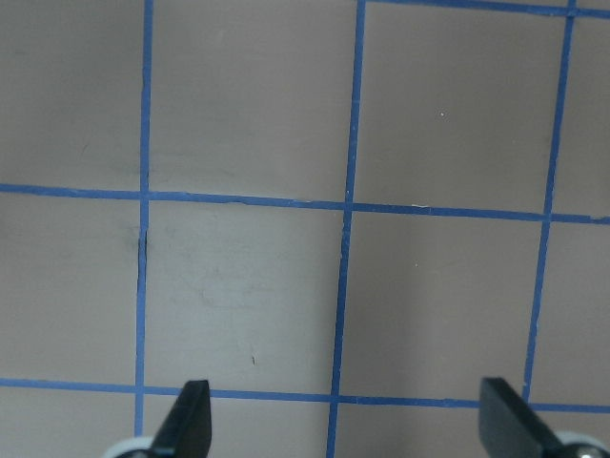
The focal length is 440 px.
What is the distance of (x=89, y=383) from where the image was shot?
1.767 feet

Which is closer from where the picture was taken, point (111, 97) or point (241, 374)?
point (111, 97)

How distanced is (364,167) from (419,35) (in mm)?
162

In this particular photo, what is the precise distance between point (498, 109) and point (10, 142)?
56.8cm

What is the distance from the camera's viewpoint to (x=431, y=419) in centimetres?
55.3

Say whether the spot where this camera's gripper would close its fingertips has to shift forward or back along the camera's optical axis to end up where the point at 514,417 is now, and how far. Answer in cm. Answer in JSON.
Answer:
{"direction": "back", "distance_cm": 4.0}

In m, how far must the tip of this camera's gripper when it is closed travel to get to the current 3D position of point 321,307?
0.378

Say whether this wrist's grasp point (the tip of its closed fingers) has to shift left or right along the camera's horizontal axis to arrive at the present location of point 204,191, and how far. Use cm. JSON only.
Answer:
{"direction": "left", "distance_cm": 13.5}

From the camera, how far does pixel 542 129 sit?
1.707ft

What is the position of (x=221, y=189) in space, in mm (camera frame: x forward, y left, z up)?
(519, 103, 46)

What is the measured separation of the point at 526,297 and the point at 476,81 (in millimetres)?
267

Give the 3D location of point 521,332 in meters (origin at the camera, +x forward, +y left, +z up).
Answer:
(0.544, -0.263, -0.129)

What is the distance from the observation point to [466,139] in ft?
1.705

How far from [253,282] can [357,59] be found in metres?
0.289

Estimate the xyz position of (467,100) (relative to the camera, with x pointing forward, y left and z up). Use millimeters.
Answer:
(515, -185, 149)

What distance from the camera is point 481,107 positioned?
0.516 m

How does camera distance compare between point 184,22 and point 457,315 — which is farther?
point 457,315

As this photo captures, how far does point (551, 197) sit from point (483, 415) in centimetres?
46.2

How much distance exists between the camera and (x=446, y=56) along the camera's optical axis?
0.510 m

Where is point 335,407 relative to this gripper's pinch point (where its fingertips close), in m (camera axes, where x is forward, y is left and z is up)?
(0.389, -0.021, -0.165)

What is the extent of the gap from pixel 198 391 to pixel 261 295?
400 millimetres

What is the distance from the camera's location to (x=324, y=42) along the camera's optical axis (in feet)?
1.657

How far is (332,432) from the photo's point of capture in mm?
552

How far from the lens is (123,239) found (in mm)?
522

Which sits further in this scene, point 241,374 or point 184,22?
point 241,374
